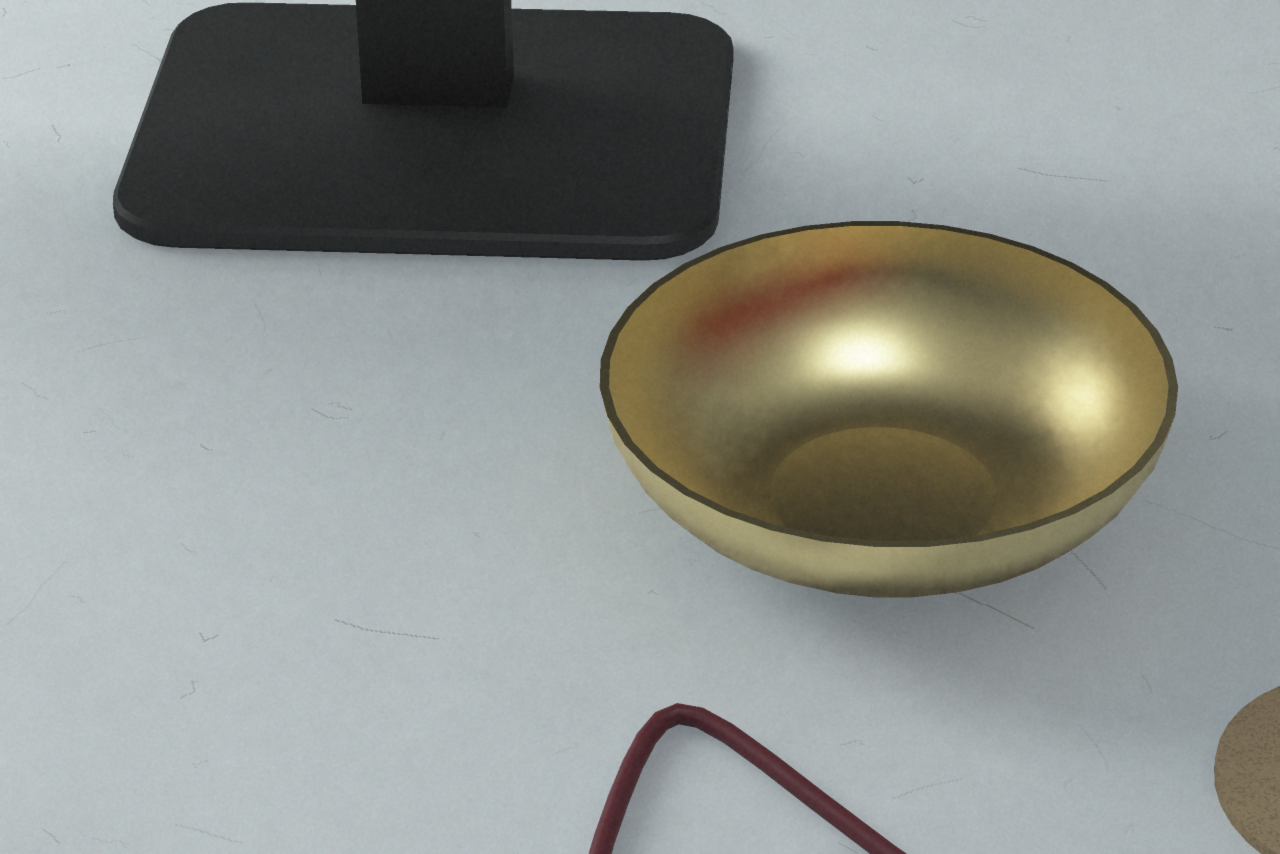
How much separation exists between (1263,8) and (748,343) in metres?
0.343

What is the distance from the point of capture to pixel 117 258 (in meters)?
1.240

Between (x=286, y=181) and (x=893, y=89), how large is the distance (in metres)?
0.240

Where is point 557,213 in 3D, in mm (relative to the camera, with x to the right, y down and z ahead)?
(-30, -76, 1243)

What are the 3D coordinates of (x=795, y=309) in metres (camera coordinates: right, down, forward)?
(0.052, -0.039, 1.160)

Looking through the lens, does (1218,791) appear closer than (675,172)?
Yes

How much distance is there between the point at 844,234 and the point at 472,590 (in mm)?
184

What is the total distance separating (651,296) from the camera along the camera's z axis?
1.125 meters

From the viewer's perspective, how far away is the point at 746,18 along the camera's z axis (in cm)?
138.1

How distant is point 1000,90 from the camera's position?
1332mm

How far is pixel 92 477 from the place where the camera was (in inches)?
44.55

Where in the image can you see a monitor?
(433, 131)

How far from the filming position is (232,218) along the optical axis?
4.077 feet

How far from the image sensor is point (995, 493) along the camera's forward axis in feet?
3.650

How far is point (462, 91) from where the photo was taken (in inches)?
51.29

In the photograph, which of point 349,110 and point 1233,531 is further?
point 349,110

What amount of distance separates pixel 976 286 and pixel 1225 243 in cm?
13.0

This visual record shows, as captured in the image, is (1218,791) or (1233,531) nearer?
(1218,791)
